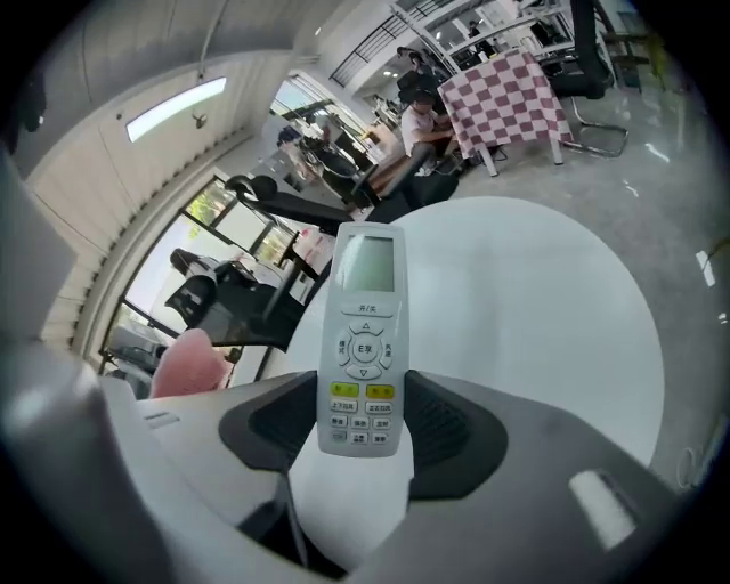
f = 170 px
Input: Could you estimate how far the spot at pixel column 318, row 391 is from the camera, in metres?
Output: 0.085 m
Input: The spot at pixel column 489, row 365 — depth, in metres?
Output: 0.099 m
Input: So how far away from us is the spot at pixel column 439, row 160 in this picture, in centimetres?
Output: 142.2 cm
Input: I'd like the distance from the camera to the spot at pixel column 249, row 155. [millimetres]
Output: 2342 mm
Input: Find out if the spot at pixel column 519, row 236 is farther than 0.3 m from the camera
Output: No
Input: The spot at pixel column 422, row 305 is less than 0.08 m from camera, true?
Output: No
